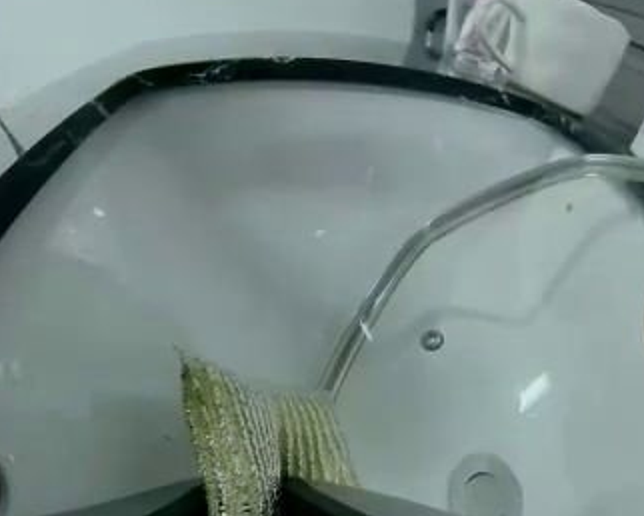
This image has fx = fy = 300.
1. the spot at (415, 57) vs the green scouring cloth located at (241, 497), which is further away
spot at (415, 57)
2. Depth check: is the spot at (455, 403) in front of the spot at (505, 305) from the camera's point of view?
Yep
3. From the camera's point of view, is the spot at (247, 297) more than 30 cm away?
Nope
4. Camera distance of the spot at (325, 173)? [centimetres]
20.6
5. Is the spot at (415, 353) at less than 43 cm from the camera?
Yep
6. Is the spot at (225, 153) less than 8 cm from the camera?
Nope
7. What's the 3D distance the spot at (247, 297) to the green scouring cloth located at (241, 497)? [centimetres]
11.8
